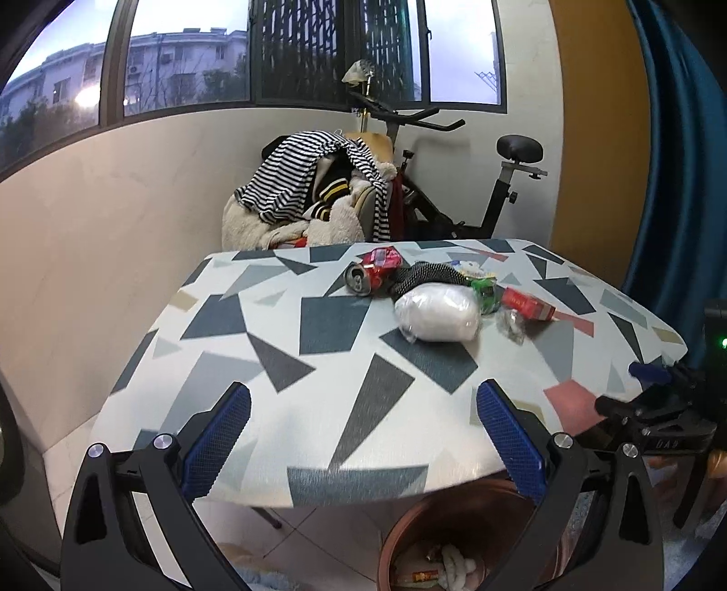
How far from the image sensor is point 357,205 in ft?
2.61

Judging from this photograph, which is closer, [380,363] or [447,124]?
[380,363]

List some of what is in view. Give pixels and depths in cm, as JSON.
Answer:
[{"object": "patterned table", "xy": [282, 346], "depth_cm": 34.7}]

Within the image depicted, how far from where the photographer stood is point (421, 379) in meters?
0.29

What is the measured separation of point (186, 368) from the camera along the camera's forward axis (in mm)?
304

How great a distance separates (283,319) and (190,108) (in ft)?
3.70

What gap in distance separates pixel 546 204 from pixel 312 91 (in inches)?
57.65

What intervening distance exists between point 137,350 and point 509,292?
0.56 meters

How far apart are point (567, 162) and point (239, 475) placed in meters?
0.97

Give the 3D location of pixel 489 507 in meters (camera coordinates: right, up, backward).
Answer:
(0.202, -0.324, -0.319)

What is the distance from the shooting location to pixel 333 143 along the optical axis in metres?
0.86

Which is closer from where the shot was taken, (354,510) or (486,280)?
(486,280)

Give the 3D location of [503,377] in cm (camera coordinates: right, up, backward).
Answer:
(16.3, -8.6, -28.5)

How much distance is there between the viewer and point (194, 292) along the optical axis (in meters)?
0.47

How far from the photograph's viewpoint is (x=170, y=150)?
73.9 centimetres

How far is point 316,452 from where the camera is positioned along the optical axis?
0.717 feet

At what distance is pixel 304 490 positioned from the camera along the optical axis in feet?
0.62

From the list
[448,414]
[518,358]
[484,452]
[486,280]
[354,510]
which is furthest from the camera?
[354,510]
